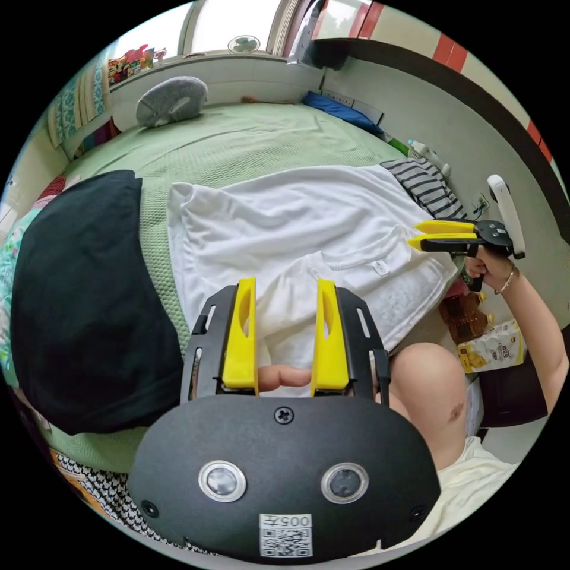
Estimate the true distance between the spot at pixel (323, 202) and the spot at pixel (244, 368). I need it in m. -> Just about 0.300m.
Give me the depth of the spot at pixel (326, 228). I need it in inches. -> Approximately 9.9in.
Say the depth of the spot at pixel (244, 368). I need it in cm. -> Estimated at 6.7cm.
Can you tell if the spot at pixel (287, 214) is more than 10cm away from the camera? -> yes
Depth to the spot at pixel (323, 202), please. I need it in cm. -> Approximately 27.7cm.
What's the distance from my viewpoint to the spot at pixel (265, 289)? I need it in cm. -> Approximately 19.3cm.
